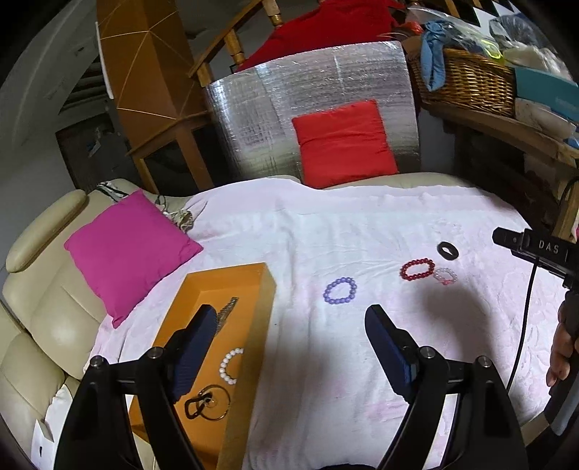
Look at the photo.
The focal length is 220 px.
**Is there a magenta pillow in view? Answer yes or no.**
yes

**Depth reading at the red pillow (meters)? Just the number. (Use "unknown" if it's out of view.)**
0.849

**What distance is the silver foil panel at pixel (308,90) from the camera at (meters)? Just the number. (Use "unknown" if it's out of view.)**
0.854

